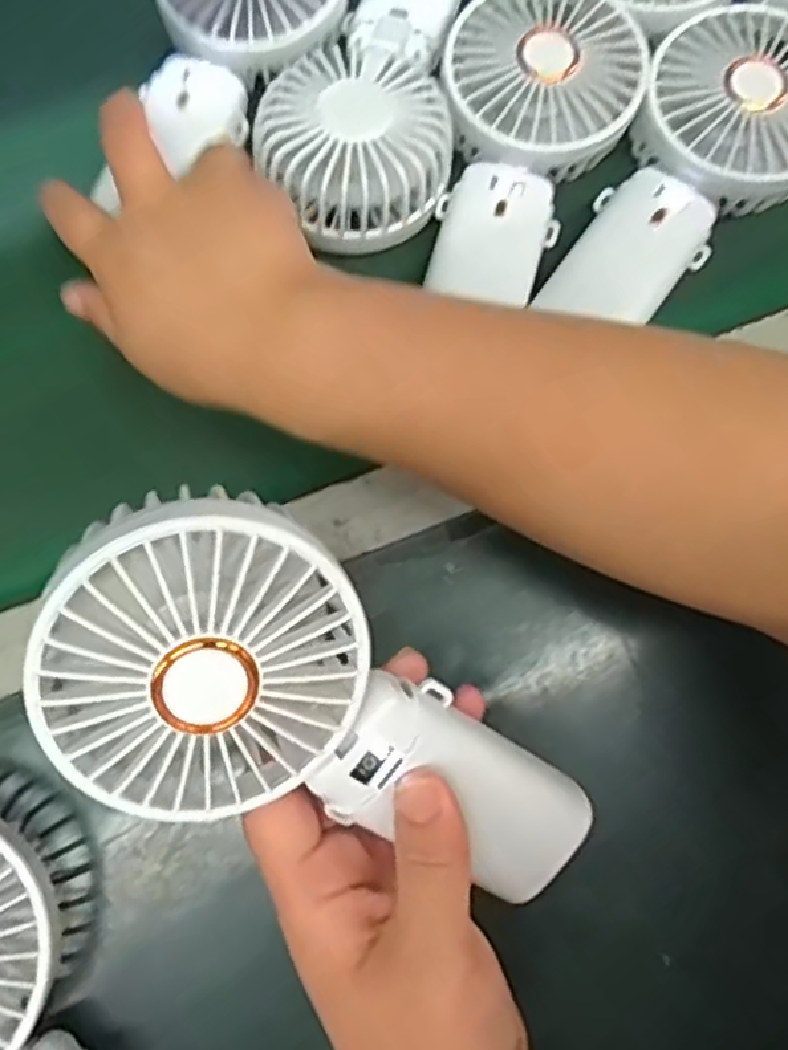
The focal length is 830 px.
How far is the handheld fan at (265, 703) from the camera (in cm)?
23.7
